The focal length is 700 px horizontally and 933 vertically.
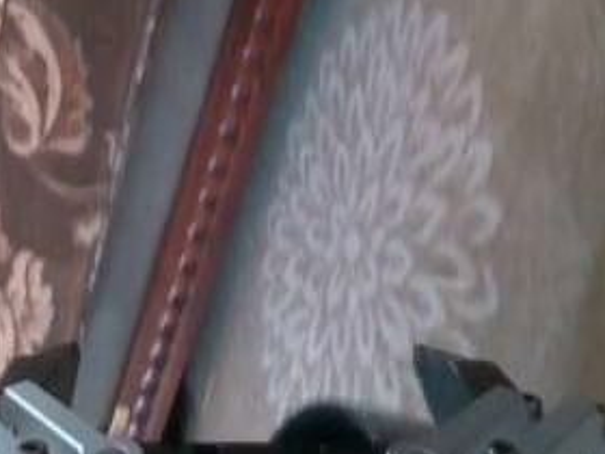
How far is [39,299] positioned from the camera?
2.687 feet

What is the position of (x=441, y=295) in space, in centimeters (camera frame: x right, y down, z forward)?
(13.1, 4.7, 70.8)

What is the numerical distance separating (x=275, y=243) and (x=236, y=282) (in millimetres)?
113

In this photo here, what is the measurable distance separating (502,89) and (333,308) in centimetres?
29.1

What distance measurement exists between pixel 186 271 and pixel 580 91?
541 millimetres

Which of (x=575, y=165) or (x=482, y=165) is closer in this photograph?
(x=575, y=165)

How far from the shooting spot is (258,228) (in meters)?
1.054

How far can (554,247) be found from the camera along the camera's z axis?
2.003ft

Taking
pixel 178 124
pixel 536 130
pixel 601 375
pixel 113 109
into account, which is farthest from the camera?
pixel 178 124

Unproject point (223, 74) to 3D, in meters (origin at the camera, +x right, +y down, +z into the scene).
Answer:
(-0.099, -0.143, 0.865)

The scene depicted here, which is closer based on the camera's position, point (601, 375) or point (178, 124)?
point (601, 375)

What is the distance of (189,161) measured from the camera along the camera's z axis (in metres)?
0.905

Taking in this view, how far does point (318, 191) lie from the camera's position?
916 millimetres

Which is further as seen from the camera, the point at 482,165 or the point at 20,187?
the point at 20,187

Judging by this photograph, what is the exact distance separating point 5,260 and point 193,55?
0.291 metres

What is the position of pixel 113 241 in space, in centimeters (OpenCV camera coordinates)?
(-24.3, 1.4, 88.1)

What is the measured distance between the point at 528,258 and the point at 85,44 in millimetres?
458

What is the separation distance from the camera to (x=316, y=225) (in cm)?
91.4

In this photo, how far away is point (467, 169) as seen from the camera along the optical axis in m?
0.697

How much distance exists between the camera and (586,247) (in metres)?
0.584

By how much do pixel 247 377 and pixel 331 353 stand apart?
0.216 m

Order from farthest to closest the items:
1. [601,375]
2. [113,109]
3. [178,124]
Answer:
[178,124] > [113,109] > [601,375]

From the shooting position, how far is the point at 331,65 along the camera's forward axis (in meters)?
0.921
